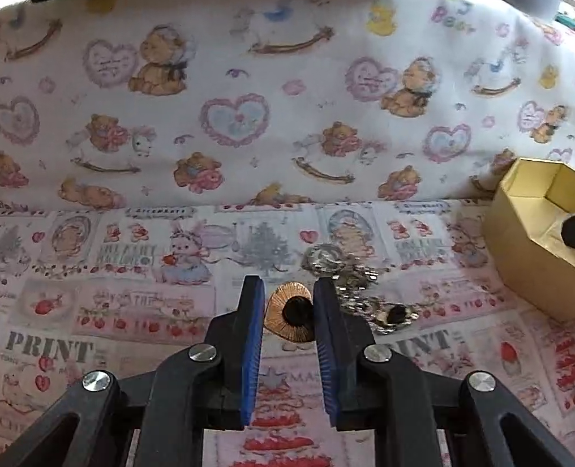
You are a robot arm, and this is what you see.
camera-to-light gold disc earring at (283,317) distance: 12.2 cm
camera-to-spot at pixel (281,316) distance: 12.3 cm
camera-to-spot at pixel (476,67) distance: 16.2 cm
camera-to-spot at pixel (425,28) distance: 14.3 cm
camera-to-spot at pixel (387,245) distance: 20.6 cm
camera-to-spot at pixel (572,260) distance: 19.4 cm
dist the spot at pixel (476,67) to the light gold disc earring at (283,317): 17.0 cm
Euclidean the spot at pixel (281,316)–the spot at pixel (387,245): 10.7 cm
